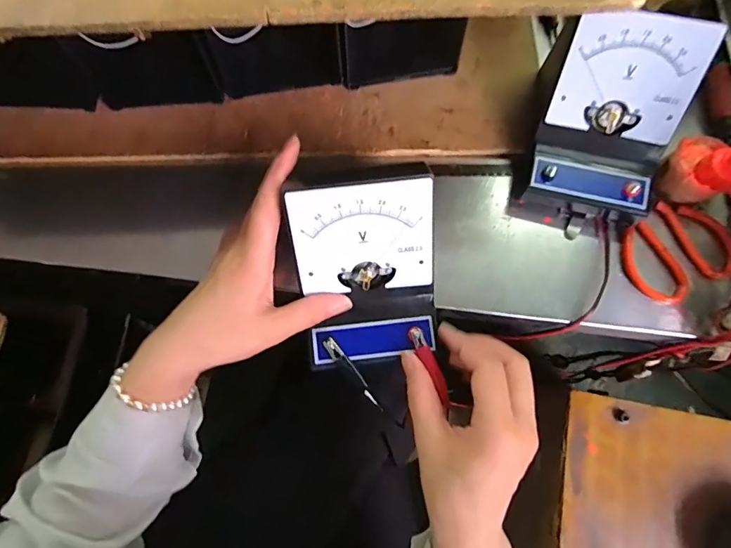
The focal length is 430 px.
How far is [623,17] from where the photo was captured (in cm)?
29.1

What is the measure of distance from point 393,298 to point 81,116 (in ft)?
1.001

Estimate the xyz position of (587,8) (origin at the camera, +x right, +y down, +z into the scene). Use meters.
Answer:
(0.120, -0.143, 0.231)

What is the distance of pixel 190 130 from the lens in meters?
0.372

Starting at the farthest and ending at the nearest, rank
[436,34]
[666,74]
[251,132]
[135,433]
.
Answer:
[436,34]
[251,132]
[666,74]
[135,433]

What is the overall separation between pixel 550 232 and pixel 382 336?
166mm

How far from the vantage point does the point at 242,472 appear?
45.5cm

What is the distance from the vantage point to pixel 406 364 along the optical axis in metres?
0.303

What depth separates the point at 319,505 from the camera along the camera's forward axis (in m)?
0.444

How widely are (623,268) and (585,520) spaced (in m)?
0.242

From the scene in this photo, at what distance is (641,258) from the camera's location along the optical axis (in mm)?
345

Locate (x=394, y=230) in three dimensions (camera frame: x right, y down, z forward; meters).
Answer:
(0.019, -0.029, 0.283)

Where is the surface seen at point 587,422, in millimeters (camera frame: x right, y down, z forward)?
(219, 146, 423)

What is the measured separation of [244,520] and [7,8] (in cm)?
45.0

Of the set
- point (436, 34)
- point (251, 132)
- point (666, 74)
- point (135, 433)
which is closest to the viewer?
point (135, 433)

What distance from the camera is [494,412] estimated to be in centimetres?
26.4

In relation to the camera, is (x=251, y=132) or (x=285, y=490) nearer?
(x=251, y=132)

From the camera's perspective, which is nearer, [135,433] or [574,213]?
[135,433]

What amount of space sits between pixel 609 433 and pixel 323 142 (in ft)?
1.272

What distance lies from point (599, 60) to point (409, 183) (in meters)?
0.175

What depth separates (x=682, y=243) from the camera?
1.170 feet

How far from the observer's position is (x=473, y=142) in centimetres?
36.6

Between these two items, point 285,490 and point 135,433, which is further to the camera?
point 285,490
